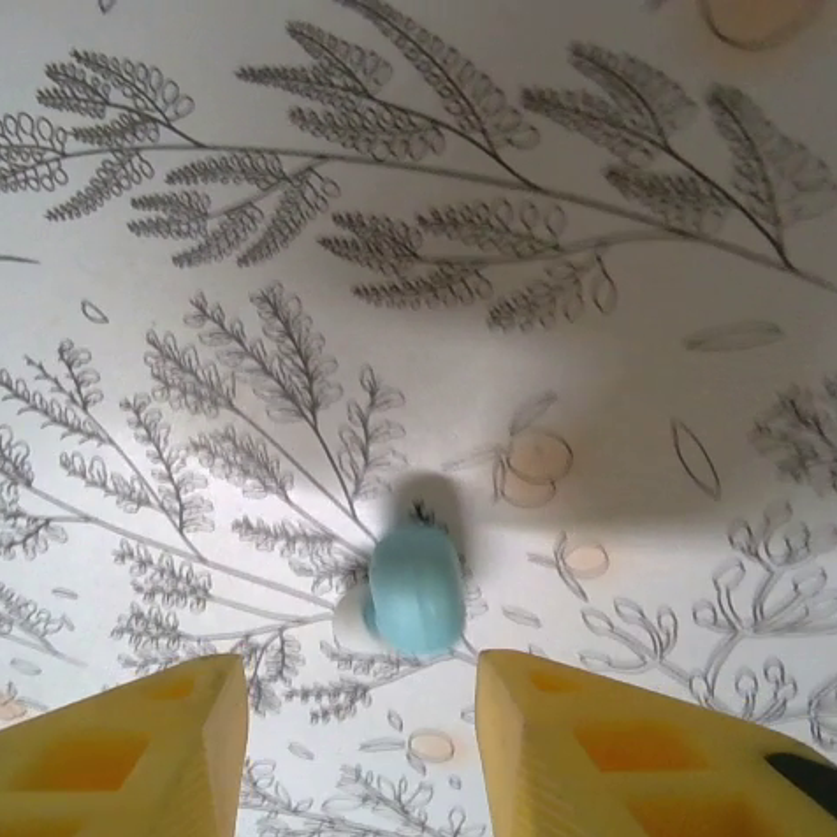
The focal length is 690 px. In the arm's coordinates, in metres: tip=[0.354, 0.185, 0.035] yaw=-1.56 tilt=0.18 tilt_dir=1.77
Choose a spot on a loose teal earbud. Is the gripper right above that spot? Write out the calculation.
Loose teal earbud: pixel (414, 589)
Going straight down, the gripper lands at: (375, 614)
Error right in the picture ≈ 0.005 m
Error up in the picture ≈ 0.005 m
Picture right, in the arm's axes = (cos(yaw), sin(yaw)) = (cos(-1.56), sin(-1.56)) = (0.011, -1.000)
Picture up, in the arm's axes = (-sin(yaw), cos(yaw)) = (1.000, 0.011)
Move = error right · picture right + error up · picture up = 0.005 · (0.011, -1.000) + 0.005 · (1.000, 0.011) = (0.005, -0.005) m
New position = tip + move = (0.354, 0.185) + (0.005, -0.005) = (0.359, 0.180) m
Length of the move = √(0.005² + (-0.005)²) = 0.007 m
Lined up (within 0.02 m)? 0.007 < 0.02, so yes
